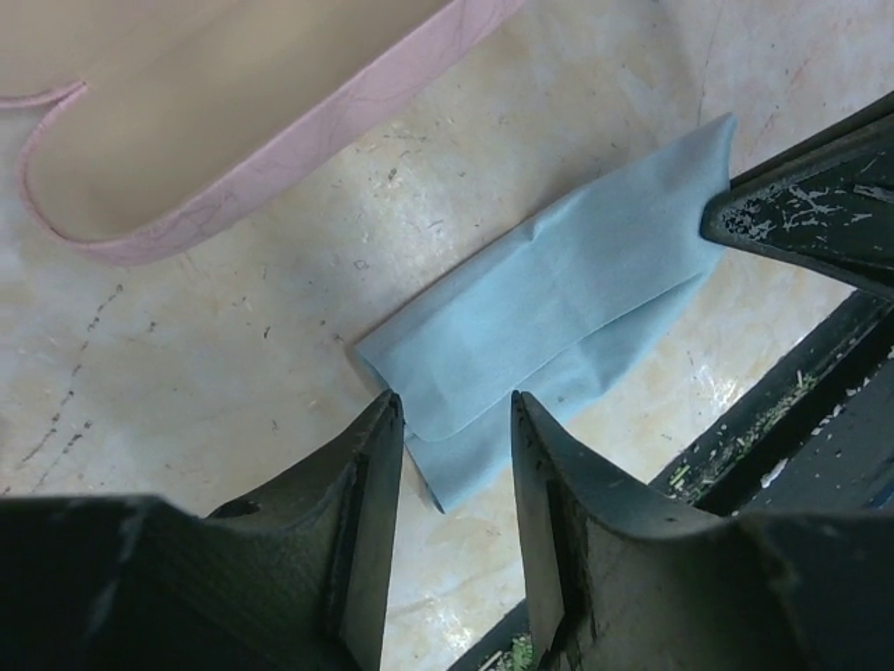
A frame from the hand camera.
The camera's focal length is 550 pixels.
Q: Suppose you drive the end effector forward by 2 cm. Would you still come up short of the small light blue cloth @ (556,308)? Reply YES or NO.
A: YES
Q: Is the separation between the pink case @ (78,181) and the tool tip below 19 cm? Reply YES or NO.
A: YES
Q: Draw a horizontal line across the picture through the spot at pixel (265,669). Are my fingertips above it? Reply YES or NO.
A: YES
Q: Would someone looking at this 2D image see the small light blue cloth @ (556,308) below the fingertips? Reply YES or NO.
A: NO
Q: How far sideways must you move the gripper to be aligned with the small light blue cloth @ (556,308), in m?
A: 0.032 to the right
